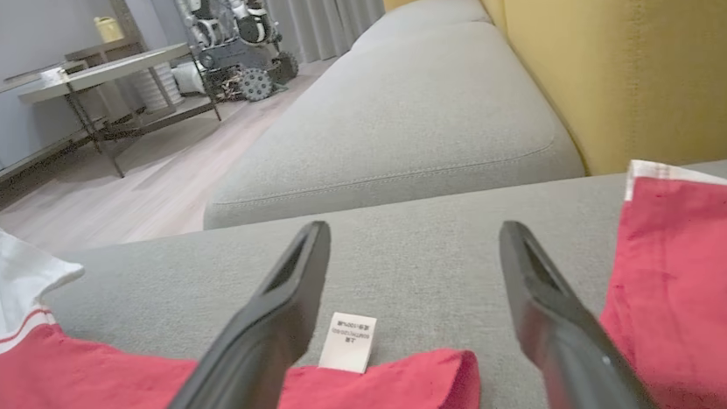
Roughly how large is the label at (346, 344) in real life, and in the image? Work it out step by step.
Physical size ~ 3.3 cm
Opposite edges: (342, 369), (352, 314)
Size in pixels = sqrt((352 - 342)**2 + (369 - 314)**2) = 56 px
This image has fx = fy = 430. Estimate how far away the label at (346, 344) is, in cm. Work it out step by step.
Distance = focal length * physical size / size in pixels = 430 * 3.3 / 56 = 25.3 cm
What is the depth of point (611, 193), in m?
0.37
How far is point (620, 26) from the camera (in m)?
0.45
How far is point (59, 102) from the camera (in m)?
2.23
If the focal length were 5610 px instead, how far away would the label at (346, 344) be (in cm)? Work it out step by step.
Distance = focal length * physical size / size in pixels = 5610 * 3.3 / 56 = 330.6 cm
